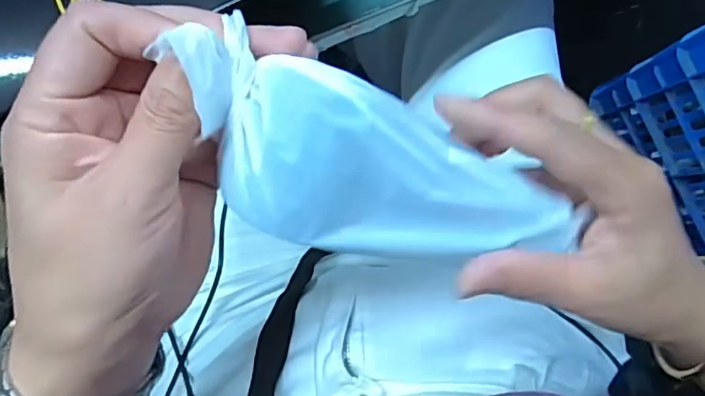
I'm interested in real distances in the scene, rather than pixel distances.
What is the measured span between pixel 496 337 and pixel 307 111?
0.775 feet

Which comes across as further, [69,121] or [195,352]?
[195,352]

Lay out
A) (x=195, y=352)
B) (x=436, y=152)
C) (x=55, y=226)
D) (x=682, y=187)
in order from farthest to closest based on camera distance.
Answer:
1. (x=682, y=187)
2. (x=195, y=352)
3. (x=436, y=152)
4. (x=55, y=226)

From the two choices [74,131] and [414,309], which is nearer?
[74,131]

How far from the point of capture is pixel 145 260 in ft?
0.669

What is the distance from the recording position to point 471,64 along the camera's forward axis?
45.9 cm

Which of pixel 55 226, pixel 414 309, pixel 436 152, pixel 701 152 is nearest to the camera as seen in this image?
pixel 55 226

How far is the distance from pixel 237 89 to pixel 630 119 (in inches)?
23.10

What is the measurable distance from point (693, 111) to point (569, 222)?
1.281ft

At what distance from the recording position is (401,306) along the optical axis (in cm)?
38.6

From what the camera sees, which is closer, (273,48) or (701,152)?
(273,48)

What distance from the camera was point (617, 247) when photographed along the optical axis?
22.8 centimetres

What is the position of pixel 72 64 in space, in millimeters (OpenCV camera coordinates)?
(-96, -47, 204)

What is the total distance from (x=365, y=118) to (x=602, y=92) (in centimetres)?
59.9

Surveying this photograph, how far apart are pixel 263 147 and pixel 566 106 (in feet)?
0.446

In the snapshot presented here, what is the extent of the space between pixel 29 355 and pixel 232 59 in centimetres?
12.5

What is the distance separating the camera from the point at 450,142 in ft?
0.724

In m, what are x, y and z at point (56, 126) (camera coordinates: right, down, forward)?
(-0.101, -0.025, 0.205)

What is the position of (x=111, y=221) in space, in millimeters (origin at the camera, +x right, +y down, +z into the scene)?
(-78, 7, 197)

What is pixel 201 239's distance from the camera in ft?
0.813

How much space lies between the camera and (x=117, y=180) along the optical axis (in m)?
0.198

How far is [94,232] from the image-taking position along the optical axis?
19.7cm

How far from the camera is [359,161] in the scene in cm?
20.8
